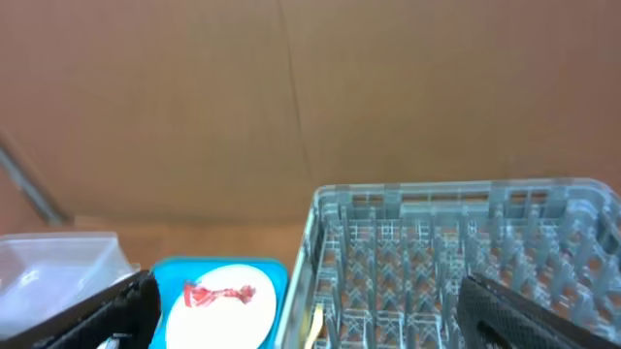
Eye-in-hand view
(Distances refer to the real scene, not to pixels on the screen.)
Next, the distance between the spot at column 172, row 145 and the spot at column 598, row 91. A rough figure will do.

754 millimeters.

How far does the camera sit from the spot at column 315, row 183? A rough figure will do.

656 millimeters.

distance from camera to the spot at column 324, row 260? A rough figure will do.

588 millimeters.

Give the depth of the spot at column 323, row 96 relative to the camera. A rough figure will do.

546 millimeters.

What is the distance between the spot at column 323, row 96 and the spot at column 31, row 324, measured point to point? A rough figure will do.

717 millimeters.

